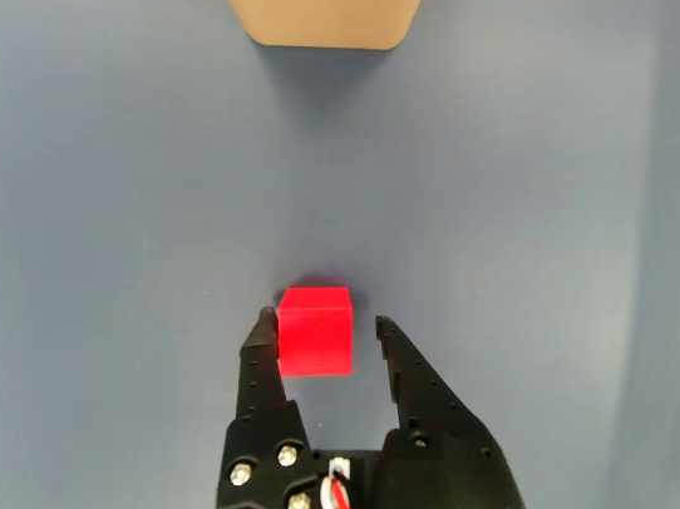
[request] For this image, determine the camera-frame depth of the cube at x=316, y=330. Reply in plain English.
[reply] 0.147 meters from the camera.
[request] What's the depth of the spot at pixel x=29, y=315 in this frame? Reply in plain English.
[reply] Close to 0.176 meters.
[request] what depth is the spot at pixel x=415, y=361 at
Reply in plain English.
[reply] It's about 0.116 meters away.
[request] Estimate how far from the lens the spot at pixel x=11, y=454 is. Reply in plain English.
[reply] It's 0.184 meters away.
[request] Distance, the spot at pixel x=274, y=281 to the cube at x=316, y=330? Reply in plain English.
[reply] Estimated: 0.044 meters.
